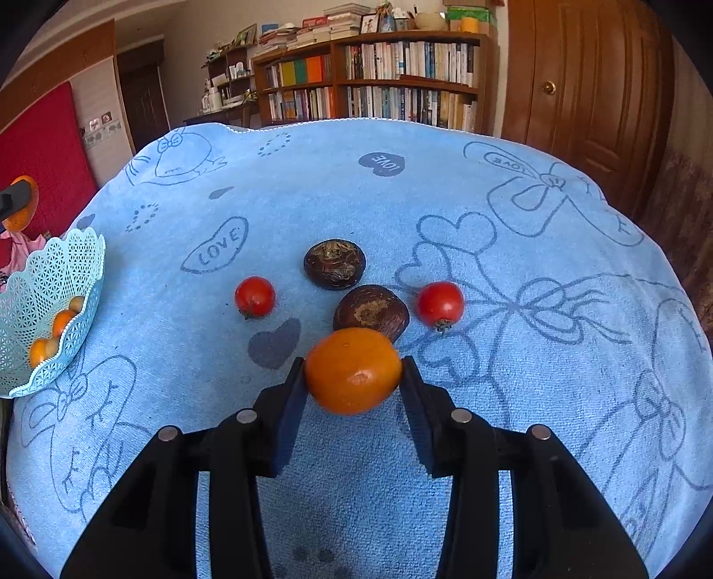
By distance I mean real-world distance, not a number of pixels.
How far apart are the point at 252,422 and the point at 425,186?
0.927 feet

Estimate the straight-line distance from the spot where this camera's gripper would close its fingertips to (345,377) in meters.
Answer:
0.028

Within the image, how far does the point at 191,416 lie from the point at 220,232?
180 millimetres

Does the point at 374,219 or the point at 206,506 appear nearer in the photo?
the point at 206,506

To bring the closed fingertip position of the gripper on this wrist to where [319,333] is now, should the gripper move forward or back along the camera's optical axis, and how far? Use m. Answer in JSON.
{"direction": "forward", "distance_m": 0.033}

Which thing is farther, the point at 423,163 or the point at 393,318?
the point at 423,163

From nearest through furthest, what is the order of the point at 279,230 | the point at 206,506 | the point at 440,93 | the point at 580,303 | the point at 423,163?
the point at 206,506
the point at 580,303
the point at 279,230
the point at 423,163
the point at 440,93

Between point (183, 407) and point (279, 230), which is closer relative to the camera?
point (183, 407)

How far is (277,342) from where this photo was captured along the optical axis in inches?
6.27

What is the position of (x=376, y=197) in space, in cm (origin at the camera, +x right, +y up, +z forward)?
(2.3, 9.7, 26.6)

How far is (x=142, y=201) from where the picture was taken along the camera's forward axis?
30.0 centimetres

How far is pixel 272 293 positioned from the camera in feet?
0.560

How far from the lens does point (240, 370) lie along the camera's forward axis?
0.146 m

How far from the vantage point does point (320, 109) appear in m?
1.426

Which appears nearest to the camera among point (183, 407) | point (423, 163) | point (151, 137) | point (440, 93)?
point (183, 407)

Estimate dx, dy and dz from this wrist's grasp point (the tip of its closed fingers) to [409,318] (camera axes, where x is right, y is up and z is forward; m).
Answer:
(0.030, 0.023, 0.022)

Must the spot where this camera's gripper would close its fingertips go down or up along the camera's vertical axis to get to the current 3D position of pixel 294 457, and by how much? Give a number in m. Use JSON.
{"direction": "down", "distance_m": 0.041}

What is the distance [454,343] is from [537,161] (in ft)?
1.274

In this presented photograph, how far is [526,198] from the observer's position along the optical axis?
0.260 m

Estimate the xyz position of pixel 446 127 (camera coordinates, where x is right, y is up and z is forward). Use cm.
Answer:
(42.6, 76.7, 104.7)

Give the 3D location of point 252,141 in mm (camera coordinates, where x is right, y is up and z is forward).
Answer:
(-186, 280, 425)

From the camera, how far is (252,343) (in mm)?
159

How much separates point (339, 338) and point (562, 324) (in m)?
0.157

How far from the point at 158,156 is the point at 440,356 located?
19.42 inches

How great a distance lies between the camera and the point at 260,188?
29.9 cm

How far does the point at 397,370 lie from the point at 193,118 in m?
2.956

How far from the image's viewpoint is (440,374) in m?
0.139
